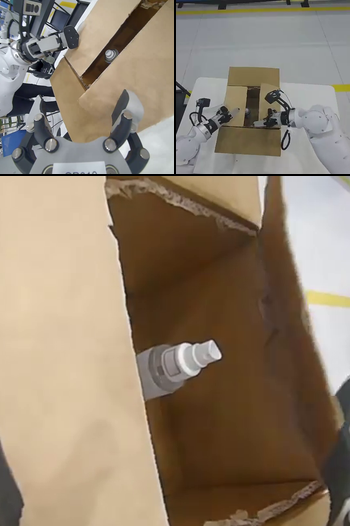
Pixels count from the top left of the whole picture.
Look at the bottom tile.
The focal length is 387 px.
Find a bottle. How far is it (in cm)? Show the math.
Pixel: (179, 363)
Endpoints: (172, 345), (184, 382)
Size in pixels = √((184 - 172)² + (382 - 345)²) = 39 px
Real size ≈ 2.9 cm
Depth = focal length · real size / size in pixels = 387 · 2.9 / 39 = 28.8 cm
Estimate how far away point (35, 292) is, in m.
0.165
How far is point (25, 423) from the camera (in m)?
0.151
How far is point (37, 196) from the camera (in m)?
0.175
